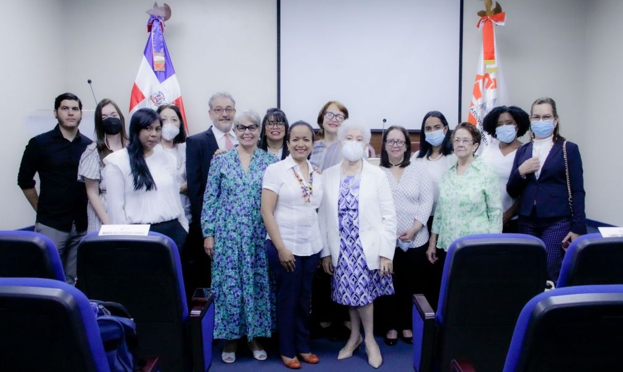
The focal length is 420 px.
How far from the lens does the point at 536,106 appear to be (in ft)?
9.32

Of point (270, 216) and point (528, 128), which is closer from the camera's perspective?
point (270, 216)

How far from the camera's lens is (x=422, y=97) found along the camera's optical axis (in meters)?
5.23

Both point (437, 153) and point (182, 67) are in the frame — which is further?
point (182, 67)

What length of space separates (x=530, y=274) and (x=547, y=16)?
473 cm

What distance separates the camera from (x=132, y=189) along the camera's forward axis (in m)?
2.39

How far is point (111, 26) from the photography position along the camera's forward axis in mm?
5133

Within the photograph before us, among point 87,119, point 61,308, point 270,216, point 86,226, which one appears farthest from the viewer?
point 87,119

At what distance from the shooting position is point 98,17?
5.12 meters

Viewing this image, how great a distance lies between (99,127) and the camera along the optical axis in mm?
2891

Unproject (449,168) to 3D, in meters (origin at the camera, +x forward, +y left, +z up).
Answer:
(2.85, -0.94, 0.12)

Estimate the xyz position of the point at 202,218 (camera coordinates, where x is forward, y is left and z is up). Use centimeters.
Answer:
(263, 68, -20)

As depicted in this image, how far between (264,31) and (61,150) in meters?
3.01

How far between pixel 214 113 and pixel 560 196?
8.02ft

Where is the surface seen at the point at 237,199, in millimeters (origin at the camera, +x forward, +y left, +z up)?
(2570, 451, -83)

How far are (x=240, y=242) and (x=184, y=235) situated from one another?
37 cm

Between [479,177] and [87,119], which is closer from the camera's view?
[479,177]

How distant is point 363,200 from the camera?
2574 mm

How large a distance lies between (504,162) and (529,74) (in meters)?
2.89

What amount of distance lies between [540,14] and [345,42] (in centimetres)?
247

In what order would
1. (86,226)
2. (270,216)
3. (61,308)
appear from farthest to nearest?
(86,226), (270,216), (61,308)

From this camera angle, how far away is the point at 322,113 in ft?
10.5

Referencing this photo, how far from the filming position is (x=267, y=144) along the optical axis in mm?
2932
